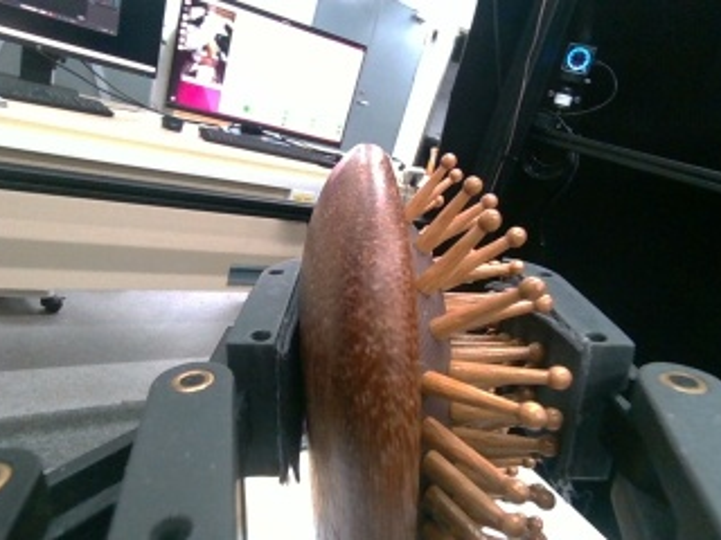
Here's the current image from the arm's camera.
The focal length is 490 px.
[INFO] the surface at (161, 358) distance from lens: 1.613 m
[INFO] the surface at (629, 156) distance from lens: 1.162 m
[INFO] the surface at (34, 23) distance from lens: 1.277 m
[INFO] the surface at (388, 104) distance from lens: 4.911 m
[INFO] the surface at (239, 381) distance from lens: 0.081 m
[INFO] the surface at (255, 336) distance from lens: 0.084 m
